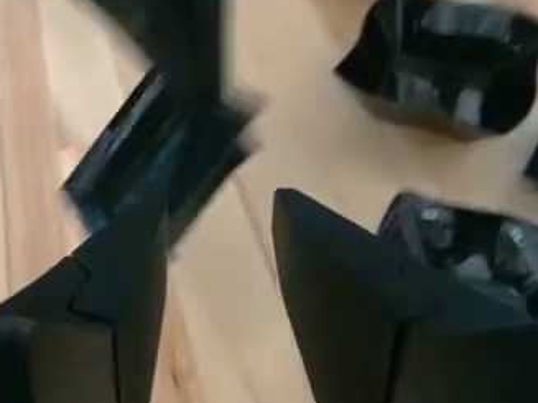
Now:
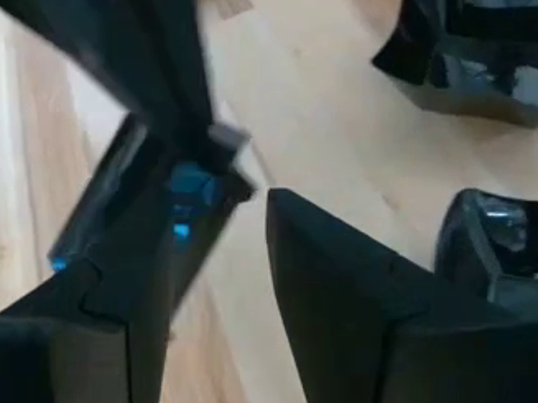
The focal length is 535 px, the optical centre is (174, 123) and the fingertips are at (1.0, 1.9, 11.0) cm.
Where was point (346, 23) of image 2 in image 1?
[313, 33]
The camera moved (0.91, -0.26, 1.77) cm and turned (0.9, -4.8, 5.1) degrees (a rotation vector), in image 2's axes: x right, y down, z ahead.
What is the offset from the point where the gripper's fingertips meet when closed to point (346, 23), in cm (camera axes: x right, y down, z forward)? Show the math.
Match in image 1: (313, 33)
Lens distortion: small
Corrected for the turn = (313, 33) rotated by (-0.9, 4.8, -5.1) degrees = (353, 25)
Parallax in x = 353 - 346 = 7 px, too small to triangulate
Depth by eye: about 31.6 cm
Right of the camera = (x - centre x) * depth / focal length = (346 - 174) * 31.6 / 535 = 10.2 cm
Down from the camera = (y - centre y) * depth / focal length = (23 - 123) * 31.6 / 535 = -5.9 cm
Offset = (right, down, depth) - fingertips = (10.2, -5.9, 31.6) - (1.0, 1.9, 11.0) = (9.2, -7.8, 20.6) cm
Would the fingertips close on that exact spot? no
